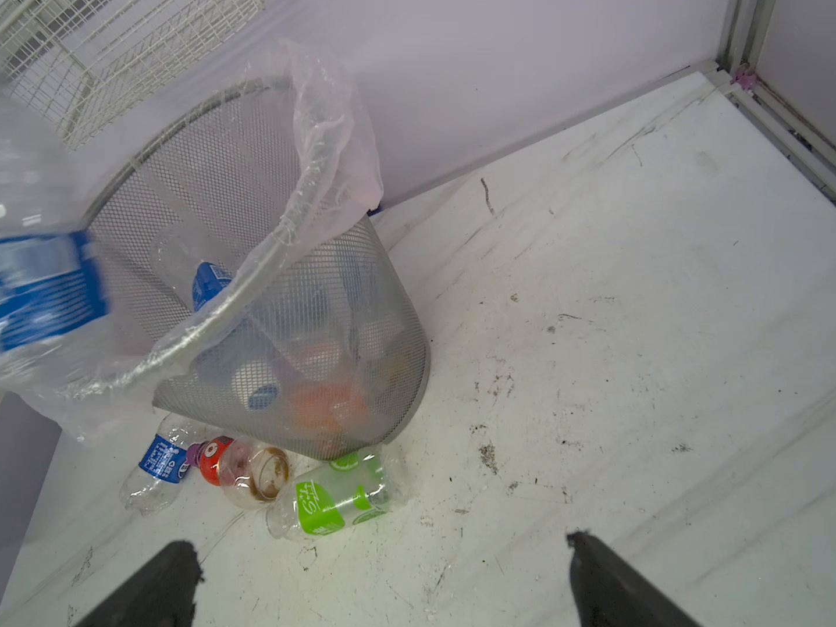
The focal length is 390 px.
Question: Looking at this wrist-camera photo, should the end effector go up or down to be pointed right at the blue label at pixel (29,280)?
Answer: up

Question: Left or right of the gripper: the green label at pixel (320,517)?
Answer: left

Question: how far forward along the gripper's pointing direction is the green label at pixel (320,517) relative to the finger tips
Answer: 0.196 m

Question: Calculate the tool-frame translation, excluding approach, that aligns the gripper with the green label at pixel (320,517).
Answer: left 0.051 m and down 0.224 m

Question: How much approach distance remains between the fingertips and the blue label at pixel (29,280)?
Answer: 0.132 m

